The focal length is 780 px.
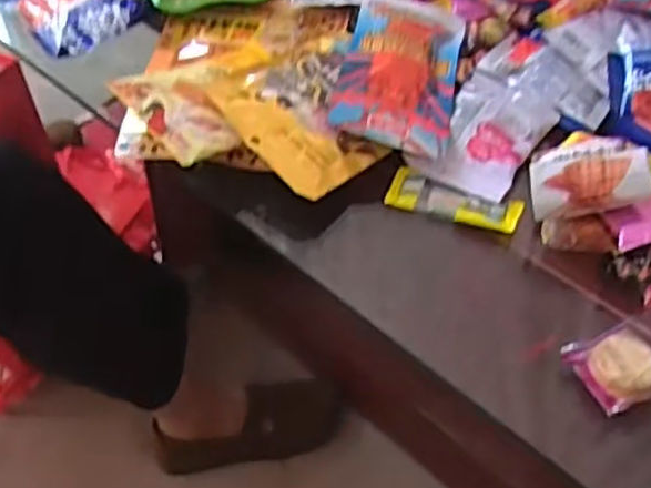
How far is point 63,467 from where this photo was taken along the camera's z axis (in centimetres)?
96.2

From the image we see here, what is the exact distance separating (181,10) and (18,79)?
0.762ft

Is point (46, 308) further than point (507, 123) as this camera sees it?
Yes

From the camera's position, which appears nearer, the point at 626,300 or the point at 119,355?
the point at 626,300

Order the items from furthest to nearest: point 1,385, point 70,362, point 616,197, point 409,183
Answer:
point 1,385
point 70,362
point 409,183
point 616,197

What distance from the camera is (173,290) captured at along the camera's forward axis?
0.846m

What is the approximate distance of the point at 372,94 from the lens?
0.640 meters

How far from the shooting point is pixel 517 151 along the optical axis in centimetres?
63.6

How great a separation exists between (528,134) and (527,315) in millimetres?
215

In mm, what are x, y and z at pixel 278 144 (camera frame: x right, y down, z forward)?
(-36, -77, 604)

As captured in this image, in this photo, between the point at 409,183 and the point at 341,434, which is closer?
the point at 409,183

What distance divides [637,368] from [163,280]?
0.510m

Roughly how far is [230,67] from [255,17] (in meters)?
0.134

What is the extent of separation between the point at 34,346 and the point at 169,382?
6.28 inches

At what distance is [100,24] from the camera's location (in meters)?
0.744

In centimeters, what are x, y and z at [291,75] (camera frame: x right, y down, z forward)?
(-2.8, -13.8, 64.5)

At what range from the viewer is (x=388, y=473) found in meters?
0.945

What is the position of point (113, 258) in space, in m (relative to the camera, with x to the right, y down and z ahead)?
(-0.218, 0.015, 0.798)

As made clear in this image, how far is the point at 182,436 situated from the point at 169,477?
0.083m

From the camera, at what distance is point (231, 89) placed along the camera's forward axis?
24.92 inches

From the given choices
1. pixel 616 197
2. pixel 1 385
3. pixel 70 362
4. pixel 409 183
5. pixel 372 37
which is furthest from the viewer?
pixel 1 385

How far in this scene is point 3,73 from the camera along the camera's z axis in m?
0.841

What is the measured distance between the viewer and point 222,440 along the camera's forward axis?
92.9 centimetres
